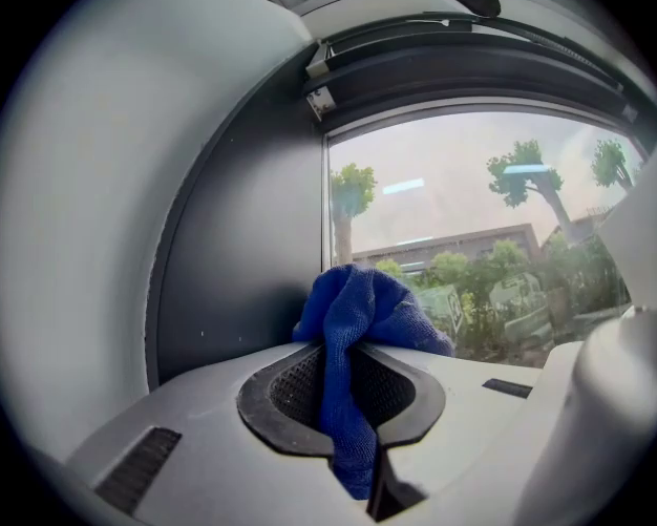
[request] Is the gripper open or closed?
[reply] Partly open at the base, closed at the tips
[request] Where along the depth axis is the cloth at (357, 329), counting from the camera, in centimetres? Just the number.
[reply] 8.9
[request] Determine whether the spot at pixel (448, 377) is located at a distance greater than 2 cm from the camera.
[reply] Yes.
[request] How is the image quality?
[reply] Slightly hazy, with fisheye distortion
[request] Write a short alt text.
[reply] A wide-angle view of a blue cloth draped over a dark gripper in front of a window with trees outside.
